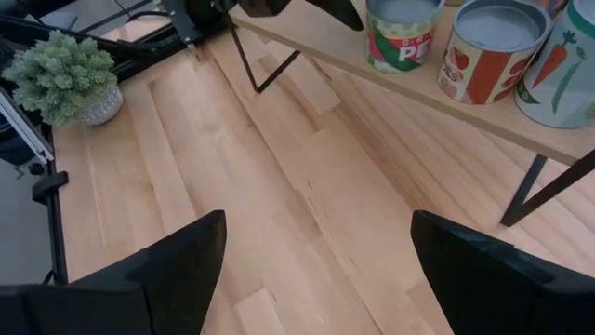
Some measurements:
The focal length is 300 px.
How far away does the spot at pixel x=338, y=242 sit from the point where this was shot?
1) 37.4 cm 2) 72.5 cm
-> 1
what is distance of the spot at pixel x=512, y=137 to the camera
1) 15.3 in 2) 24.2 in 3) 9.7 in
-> 3
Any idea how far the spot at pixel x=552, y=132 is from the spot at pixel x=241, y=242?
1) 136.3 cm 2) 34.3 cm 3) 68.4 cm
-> 2
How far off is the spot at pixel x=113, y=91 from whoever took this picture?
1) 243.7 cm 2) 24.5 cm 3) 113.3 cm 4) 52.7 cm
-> 4
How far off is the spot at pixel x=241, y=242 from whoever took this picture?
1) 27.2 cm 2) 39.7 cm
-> 2
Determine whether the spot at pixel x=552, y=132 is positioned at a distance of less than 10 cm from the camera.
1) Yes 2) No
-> 2
